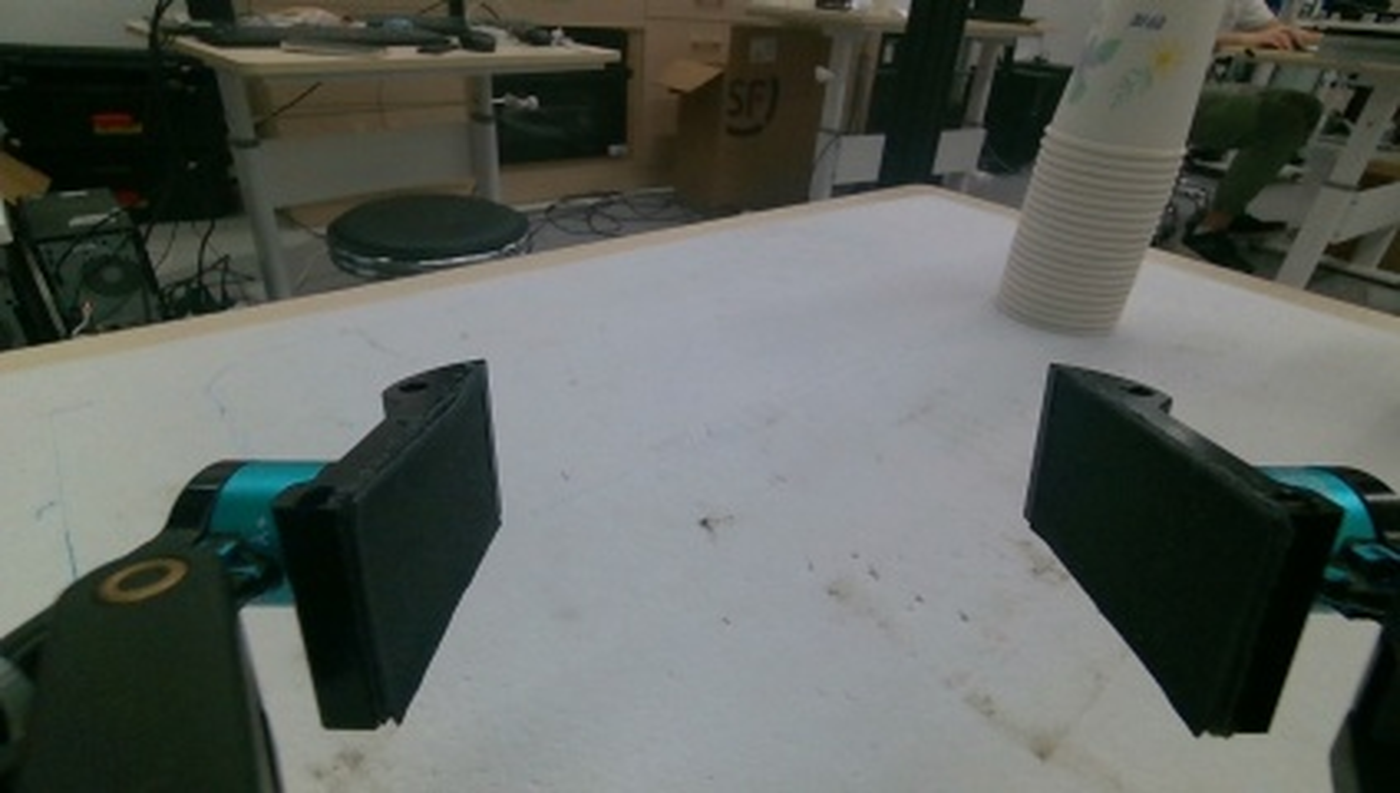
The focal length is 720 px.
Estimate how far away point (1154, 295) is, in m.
0.493
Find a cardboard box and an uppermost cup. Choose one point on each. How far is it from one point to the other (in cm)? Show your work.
Cardboard box: pixel (751, 100), depth ≈ 250.6 cm
Uppermost cup: pixel (1130, 97), depth ≈ 36.2 cm
Difference across the image ≈ 88.3 cm
Depth difference = 250.6 − 36.2 = 214.4 cm
Total distance = √(difference across the image² + depth difference²) = √(88.3² + 214.4²) = 231.9 cm
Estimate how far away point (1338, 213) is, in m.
2.000
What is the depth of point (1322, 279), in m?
2.406
